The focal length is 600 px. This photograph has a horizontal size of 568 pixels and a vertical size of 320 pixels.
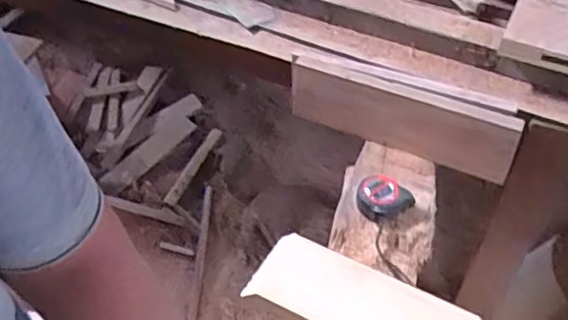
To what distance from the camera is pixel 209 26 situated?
3.853 ft

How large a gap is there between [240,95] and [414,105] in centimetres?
122.2

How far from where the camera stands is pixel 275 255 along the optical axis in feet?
2.70

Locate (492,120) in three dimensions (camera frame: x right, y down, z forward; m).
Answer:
(0.307, -0.058, 0.885)

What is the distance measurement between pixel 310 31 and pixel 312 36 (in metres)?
0.03

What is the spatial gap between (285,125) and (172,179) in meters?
0.42

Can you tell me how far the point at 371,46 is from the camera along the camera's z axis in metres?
1.09

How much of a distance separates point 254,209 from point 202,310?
356 millimetres

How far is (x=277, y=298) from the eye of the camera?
77.8cm

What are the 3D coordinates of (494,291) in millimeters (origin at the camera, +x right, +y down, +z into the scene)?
(535, 336, 1532)

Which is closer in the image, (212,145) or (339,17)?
(339,17)

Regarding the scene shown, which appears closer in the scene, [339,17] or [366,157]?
[366,157]

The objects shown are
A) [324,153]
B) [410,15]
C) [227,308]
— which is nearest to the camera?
[410,15]

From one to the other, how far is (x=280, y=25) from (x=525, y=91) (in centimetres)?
45.8

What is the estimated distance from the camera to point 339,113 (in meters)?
1.01

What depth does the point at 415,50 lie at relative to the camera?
1.06 metres

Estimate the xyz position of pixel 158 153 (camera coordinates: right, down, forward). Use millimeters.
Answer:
(-444, -25, 2125)

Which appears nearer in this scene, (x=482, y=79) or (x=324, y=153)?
(x=482, y=79)

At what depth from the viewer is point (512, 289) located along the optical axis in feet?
5.00

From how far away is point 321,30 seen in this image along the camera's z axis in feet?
3.73

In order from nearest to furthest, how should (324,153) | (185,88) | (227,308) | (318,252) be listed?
(318,252) → (227,308) → (324,153) → (185,88)

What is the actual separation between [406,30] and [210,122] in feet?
3.78

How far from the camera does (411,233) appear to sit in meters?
0.87
